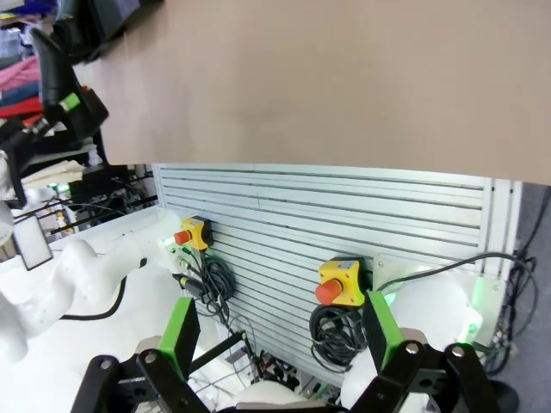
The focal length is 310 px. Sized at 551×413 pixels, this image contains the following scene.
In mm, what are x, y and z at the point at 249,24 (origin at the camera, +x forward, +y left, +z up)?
(404, 39, 279)

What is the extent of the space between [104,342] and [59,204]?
1671mm

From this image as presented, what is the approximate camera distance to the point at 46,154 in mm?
1515

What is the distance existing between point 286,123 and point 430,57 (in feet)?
0.712

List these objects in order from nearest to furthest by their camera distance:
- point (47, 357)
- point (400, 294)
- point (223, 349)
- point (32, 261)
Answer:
point (400, 294)
point (223, 349)
point (32, 261)
point (47, 357)

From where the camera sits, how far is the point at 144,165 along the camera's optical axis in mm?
2852

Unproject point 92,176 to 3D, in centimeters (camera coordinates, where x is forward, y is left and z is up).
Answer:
(264.8, 176.9, 34.6)

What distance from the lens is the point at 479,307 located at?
1.367ft

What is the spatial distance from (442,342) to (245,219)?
0.538 metres

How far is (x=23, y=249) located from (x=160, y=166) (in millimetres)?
615

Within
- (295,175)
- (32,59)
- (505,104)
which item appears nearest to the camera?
(505,104)

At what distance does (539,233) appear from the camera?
2.825ft

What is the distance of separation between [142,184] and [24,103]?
164.8 cm

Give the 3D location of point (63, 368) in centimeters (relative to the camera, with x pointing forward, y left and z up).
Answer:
(120.1, 109.9, -80.8)

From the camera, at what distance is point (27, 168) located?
1.492 m

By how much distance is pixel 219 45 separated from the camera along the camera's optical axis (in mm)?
458

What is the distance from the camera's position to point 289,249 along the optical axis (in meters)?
0.705

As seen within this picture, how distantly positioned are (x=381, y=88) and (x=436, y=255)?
29.5 centimetres

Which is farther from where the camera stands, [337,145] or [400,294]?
[400,294]

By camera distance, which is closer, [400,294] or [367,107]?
[367,107]

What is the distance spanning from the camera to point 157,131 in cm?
67.3

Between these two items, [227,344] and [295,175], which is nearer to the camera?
[295,175]

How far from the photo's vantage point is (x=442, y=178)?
42.6cm
